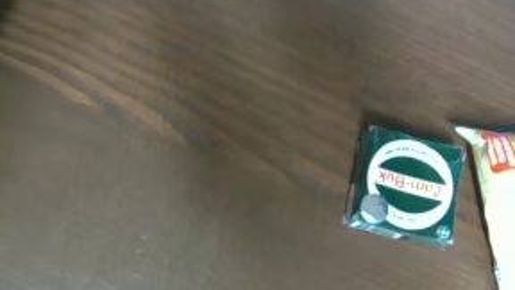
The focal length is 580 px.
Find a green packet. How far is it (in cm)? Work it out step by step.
Position in the image: (405, 170)
Edges: (353, 175), (455, 195)
Apparent span = √((455 - 353)² + (195 - 175)²) = 104 px
Actual span ≈ 6.3 cm
Distance = focal length · actual span / apparent span = 580 · 6.3 / 104 = 35.1 cm
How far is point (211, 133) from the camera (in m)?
0.381
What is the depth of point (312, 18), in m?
0.413
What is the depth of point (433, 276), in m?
0.370
